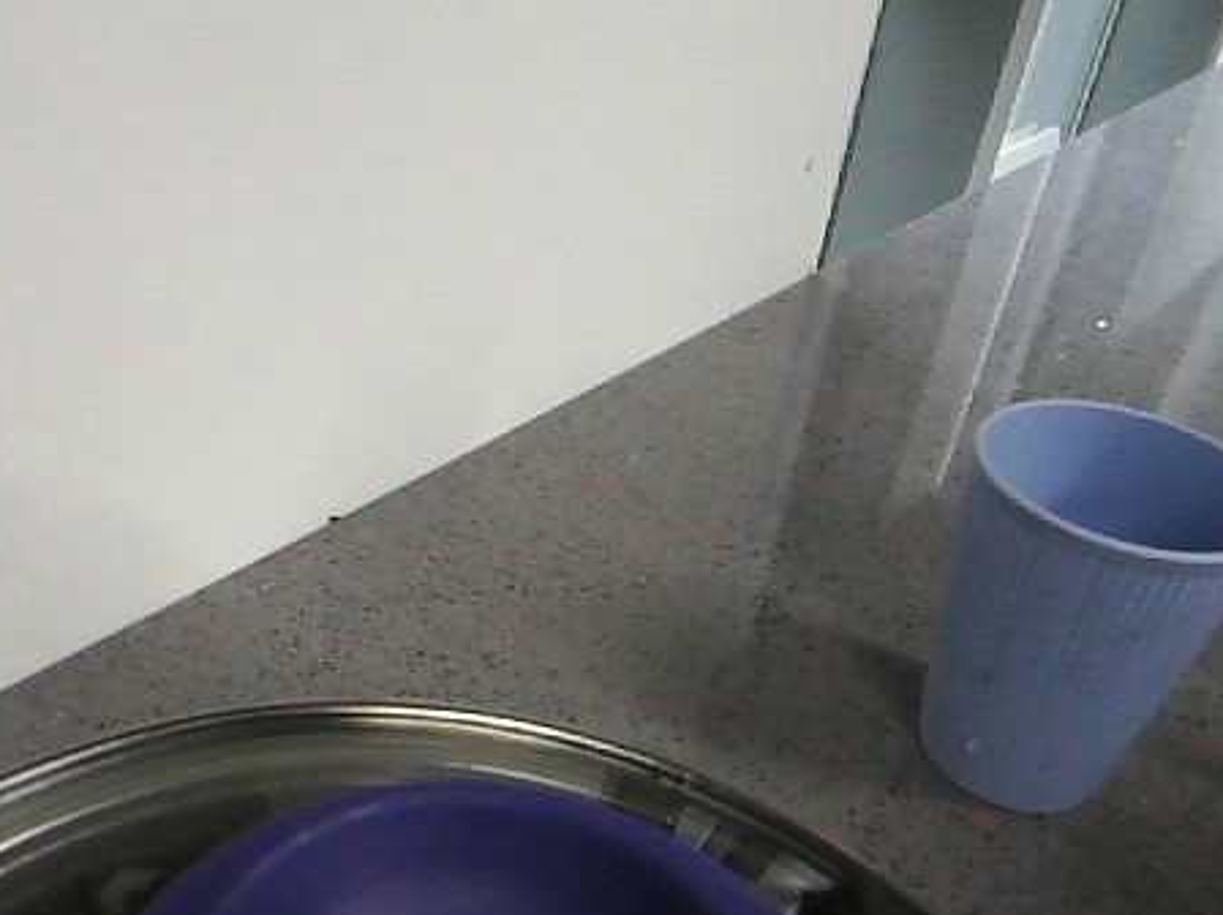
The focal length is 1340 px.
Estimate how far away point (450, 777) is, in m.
0.201
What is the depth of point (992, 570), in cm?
37.6
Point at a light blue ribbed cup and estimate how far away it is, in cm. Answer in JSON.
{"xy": [1120, 581], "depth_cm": 35.3}
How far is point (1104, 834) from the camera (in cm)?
40.1
